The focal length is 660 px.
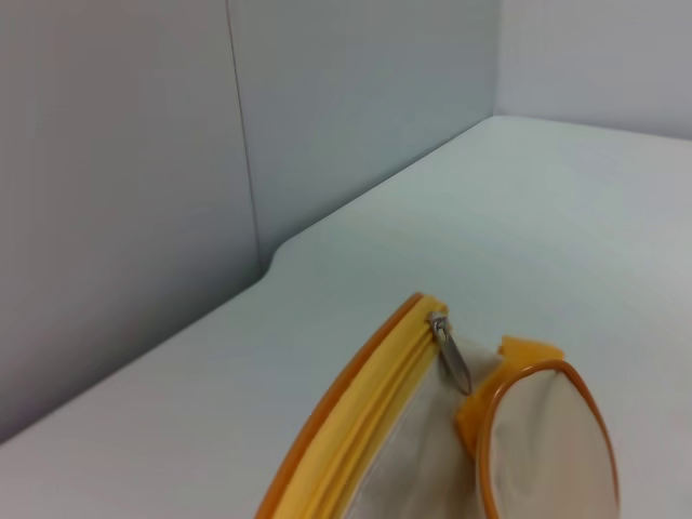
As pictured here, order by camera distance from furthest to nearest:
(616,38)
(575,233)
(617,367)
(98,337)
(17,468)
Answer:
(616,38) > (575,233) > (98,337) > (617,367) > (17,468)

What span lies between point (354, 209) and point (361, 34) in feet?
0.483

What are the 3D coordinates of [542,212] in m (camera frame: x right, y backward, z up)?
(0.169, -0.550, 0.042)

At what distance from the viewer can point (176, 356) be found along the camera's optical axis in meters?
0.404

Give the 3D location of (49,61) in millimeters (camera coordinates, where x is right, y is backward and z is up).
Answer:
(-153, -353, 107)

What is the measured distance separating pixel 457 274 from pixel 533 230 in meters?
0.092

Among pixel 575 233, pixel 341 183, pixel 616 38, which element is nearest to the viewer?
pixel 575 233

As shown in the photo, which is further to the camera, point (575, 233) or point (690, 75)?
point (690, 75)

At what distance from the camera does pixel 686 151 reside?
64.8 centimetres

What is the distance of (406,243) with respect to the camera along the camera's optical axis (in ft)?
1.692

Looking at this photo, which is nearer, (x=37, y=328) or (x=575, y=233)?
(x=37, y=328)

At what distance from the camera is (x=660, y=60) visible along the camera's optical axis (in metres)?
0.673

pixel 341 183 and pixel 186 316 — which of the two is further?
pixel 341 183

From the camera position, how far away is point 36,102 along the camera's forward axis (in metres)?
0.353

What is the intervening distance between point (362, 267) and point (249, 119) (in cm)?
13.6

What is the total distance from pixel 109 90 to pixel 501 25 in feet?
1.663

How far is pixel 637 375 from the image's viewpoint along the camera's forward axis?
369 mm

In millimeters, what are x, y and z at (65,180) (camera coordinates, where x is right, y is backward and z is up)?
(-156, -379, 47)

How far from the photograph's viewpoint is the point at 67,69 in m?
0.362

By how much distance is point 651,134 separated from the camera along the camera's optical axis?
692 millimetres

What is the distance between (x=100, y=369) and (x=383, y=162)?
0.328 meters

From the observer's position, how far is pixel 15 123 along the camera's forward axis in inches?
13.68

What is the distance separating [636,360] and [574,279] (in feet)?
0.295
